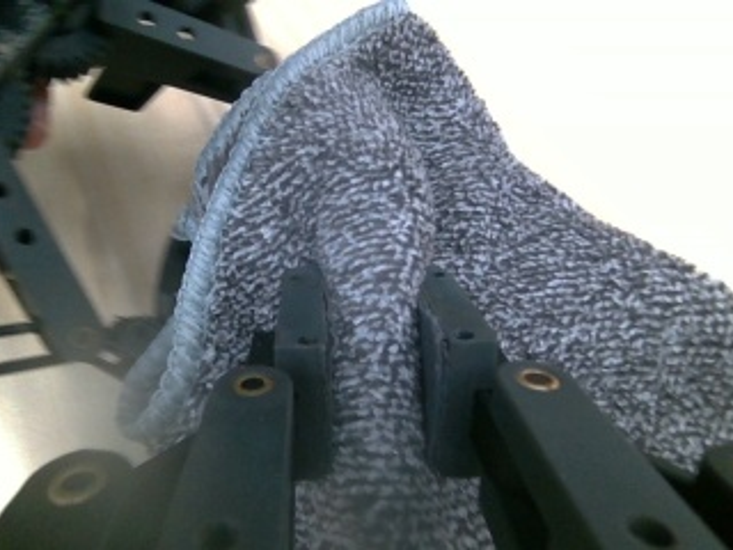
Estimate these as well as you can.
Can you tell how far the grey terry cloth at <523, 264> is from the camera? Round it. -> approx. 13 centimeters
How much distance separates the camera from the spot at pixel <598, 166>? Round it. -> approx. 18 centimeters
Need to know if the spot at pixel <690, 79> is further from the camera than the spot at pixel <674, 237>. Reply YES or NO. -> YES
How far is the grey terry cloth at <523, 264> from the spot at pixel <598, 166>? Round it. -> approx. 7 centimeters
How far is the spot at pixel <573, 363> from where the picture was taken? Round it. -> approx. 12 centimeters
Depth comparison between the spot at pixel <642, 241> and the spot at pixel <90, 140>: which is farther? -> the spot at pixel <90, 140>
